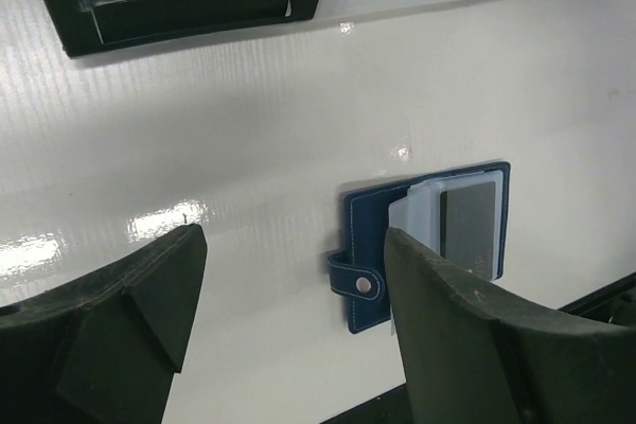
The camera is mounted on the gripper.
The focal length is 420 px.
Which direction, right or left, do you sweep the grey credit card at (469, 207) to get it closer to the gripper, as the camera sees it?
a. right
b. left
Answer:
b
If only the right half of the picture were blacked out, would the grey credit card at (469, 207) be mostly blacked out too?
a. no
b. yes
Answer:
b
